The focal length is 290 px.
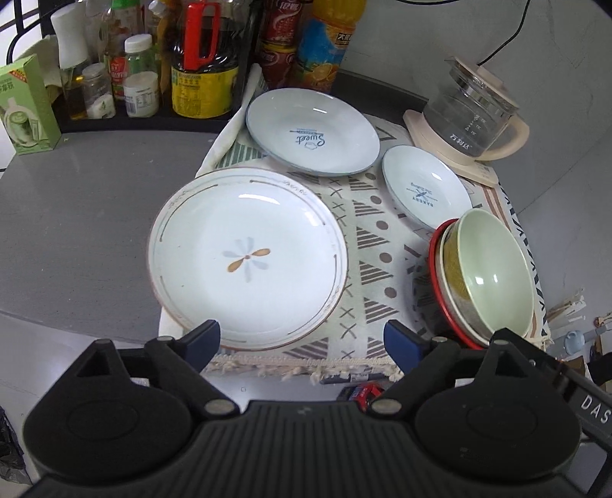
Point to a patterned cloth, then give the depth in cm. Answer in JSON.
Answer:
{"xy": [367, 245], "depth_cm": 34.3}

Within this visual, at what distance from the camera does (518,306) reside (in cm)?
26.6

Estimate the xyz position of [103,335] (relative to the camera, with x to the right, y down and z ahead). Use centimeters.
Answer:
(-19.8, 7.8, 22.4)

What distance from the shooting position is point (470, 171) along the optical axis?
46.6cm

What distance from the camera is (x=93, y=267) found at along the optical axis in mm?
249

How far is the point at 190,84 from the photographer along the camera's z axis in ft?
0.97

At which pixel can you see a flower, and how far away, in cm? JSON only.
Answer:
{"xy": [247, 257], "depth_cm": 29.1}

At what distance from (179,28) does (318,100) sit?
0.831 feet

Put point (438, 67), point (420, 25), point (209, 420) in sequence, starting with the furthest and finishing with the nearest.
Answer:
point (438, 67)
point (420, 25)
point (209, 420)

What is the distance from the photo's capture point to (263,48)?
38.0cm

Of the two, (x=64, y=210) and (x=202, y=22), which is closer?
(x=202, y=22)

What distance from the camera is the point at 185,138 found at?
35.8 cm

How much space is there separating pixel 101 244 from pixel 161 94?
0.797ft

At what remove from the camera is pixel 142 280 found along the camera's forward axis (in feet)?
0.85

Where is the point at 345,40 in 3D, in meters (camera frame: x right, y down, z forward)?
(0.069, -0.343, 0.356)

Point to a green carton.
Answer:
(23, 111)

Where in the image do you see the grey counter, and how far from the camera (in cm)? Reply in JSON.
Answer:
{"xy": [77, 230], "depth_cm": 25.9}

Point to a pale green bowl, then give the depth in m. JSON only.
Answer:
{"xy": [497, 268], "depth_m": 0.301}

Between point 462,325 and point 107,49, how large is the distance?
571 mm

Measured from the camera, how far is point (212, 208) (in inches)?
11.73

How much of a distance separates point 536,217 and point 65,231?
139.0 centimetres

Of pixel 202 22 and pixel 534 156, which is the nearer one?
pixel 202 22
